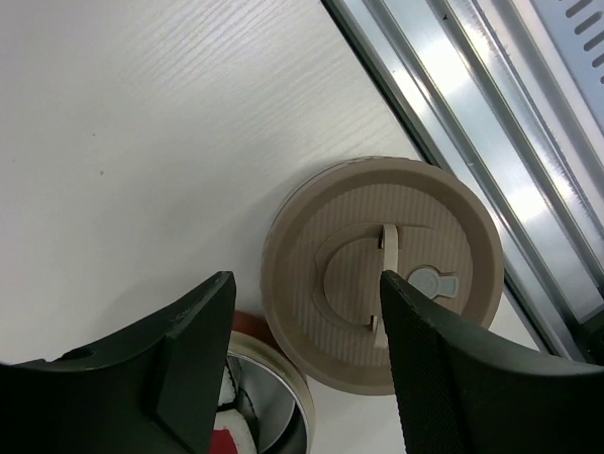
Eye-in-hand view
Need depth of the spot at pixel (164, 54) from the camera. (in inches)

Approximately 8.6 in

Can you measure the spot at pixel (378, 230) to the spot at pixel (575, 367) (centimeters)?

Approximately 11.7 cm

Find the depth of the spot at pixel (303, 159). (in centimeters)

Approximately 23.3 cm

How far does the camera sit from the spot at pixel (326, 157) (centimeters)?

Approximately 23.4 cm

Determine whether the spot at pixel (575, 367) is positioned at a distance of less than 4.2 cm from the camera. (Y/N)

N

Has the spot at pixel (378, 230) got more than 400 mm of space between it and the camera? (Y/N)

N

